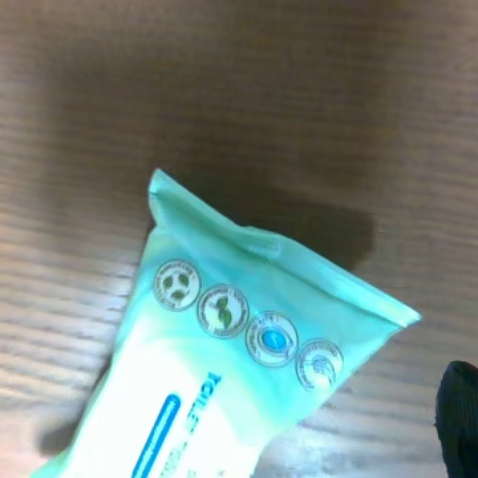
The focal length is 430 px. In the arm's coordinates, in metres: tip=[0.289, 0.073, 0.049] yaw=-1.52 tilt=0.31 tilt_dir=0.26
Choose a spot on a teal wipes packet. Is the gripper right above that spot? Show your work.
Teal wipes packet: pixel (229, 359)
Going straight down, the gripper lands at: (194, 347)
Offset right in the picture ≈ 0.010 m
Offset up in the picture ≈ -0.003 m
Picture right, in the arm's axes = (cos(yaw), sin(yaw)) = (cos(-1.52), sin(-1.52)) = (0.051, -0.999)
Picture up, in the arm's axes = (-sin(yaw), cos(yaw)) = (0.999, 0.051)
Move = offset right × picture right + offset up × picture up = 0.010 × (0.051, -0.999) + (-0.003) × (0.999, 0.051) = (-0.002, -0.010) m
Target = tip + move = (0.289, 0.073) + (-0.002, -0.010) = (0.287, 0.063) m
Length of the move = √((-0.002)² + (-0.010)²) = 0.010 m
Lined up (within 0.02 m)? 0.010 < 0.02, so yes
